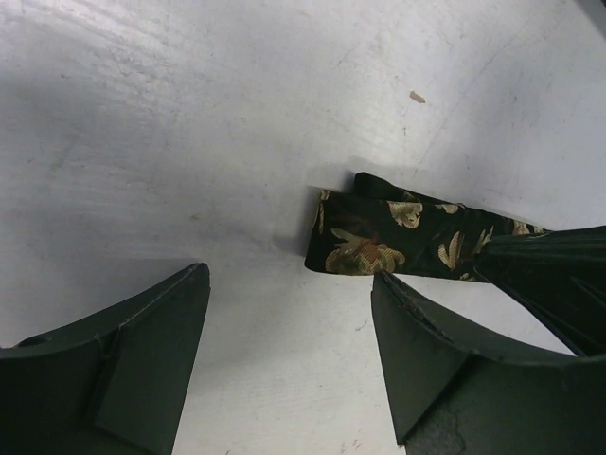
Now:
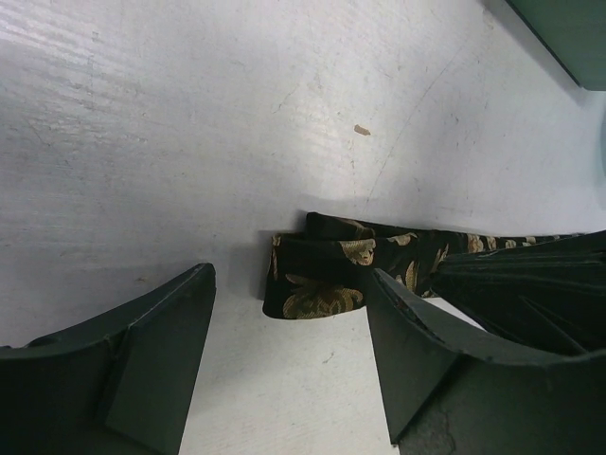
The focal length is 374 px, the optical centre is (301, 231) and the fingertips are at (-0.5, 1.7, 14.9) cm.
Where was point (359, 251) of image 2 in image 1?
[406, 212]
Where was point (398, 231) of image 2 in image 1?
[444, 202]
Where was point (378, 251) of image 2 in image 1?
[424, 216]
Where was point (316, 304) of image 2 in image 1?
[358, 261]
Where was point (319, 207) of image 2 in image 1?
[368, 169]
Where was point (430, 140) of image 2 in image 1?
[485, 117]
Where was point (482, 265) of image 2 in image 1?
[532, 246]
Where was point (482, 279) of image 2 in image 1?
[533, 259]
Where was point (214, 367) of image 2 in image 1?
[252, 315]
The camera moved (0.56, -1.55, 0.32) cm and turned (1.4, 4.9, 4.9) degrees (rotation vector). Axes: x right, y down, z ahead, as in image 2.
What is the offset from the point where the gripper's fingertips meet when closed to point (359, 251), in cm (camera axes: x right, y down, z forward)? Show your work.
In image 1: (406, 212)
Lens distortion: small
Corrected for the turn = (406, 212) rotated by (-1.4, -4.9, -4.9) degrees = (371, 214)
Parallax in y = 214 - 251 = -37 px
Pixels from centre = 214 - 231 = -17 px
Depth = (focal length · move down - pixels from centre · move ahead) / parallax = (374 · (-1.55) - (-17) · 0.32) / (-37) = (-579.7 - (-5.44)) / (-37) = -574.26 / (-37) = 15.5 cm
Right of the camera = (x - centre x) · depth / focal length = (359 - 301) · 15.5 / 374 = 2.4 cm
Down from the camera = (y - centre y) · depth / focal length = (251 - 231) · 15.5 / 374 = 0.8 cm
From the fingertips = (right, down, depth) - fingertips = (2.4, 0.8, 15.5) - (-0.5, 1.7, 14.9) = (2.9, -0.9, 0.6) cm
Between the fingers? maybe
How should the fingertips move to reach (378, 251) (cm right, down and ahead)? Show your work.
In image 1: (424, 216)
Lens distortion: small
Corrected for the turn = (424, 216) rotated by (-1.4, -4.9, -4.9) degrees = (388, 217)
Parallax in y = 217 - 251 = -34 px
Pixels from centre = 217 - 231 = -14 px
Depth = (focal length · move down - pixels from centre · move ahead) / parallax = (374 · (-1.55) - (-14) · 0.32) / (-34) = (-579.7 - (-4.48)) / (-34) = -575.22 / (-34) = 16.9 cm
Right of the camera = (x - centre x) · depth / focal length = (378 - 301) · 16.9 / 374 = 3.5 cm
Down from the camera = (y - centre y) · depth / focal length = (251 - 231) · 16.9 / 374 = 0.9 cm
From the fingertips = (right, down, depth) - fingertips = (3.5, 0.9, 16.9) - (-0.5, 1.7, 14.9) = (4.0, -0.8, 2.0) cm
Between the fingers? no
